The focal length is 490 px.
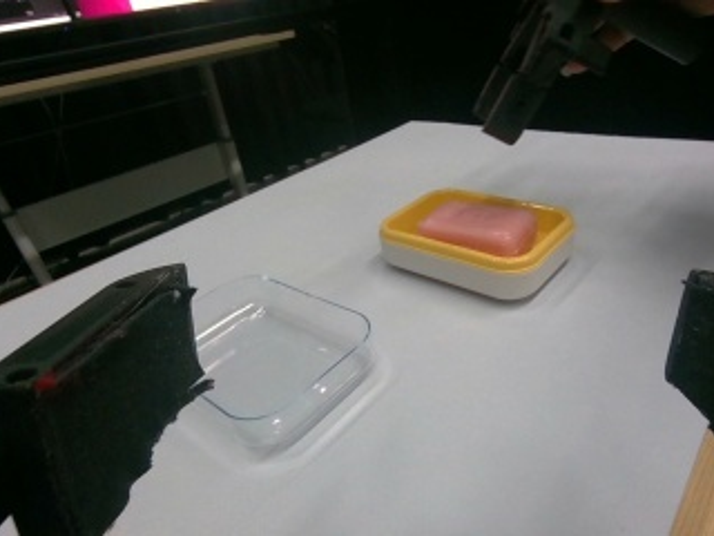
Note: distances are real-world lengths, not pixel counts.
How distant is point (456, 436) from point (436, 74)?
48.05 inches

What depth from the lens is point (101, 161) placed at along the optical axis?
80.90 inches

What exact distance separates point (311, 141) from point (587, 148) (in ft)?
6.833

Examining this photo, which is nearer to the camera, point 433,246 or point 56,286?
point 433,246

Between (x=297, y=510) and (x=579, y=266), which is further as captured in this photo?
(x=579, y=266)

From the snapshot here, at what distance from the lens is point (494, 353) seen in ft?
0.929

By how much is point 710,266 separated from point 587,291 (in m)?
0.089

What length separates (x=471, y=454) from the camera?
0.227 metres

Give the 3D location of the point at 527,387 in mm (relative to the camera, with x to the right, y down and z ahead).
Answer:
(92, 65, 256)

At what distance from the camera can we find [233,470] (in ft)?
0.802

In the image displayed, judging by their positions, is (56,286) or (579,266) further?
(56,286)

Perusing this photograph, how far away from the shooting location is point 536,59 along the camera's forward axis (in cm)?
27.9

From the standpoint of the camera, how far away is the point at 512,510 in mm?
200

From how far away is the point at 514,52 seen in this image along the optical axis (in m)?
0.340

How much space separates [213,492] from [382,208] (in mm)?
324

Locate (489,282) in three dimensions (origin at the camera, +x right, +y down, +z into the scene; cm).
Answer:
(8.8, 1.0, 31.6)

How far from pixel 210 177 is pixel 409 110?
88.7 cm

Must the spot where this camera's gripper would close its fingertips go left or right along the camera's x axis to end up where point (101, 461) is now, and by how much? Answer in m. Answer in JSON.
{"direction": "left", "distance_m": 0.051}

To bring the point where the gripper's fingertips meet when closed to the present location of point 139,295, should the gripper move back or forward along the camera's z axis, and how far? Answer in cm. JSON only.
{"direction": "back", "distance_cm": 3.4}

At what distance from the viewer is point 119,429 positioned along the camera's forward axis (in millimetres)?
72

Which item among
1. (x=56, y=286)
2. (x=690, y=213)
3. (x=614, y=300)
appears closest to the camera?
(x=614, y=300)

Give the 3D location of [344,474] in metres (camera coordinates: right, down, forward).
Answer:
(-0.006, 0.098, 0.231)

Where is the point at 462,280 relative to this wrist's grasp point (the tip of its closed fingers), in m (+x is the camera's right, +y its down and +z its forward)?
(0.057, 0.001, 0.218)

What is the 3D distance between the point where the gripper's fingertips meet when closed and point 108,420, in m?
0.068

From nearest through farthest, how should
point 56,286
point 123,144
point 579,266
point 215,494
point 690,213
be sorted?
point 215,494 → point 579,266 → point 690,213 → point 56,286 → point 123,144

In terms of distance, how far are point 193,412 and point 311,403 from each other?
0.072m

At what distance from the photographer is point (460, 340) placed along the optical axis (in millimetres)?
299
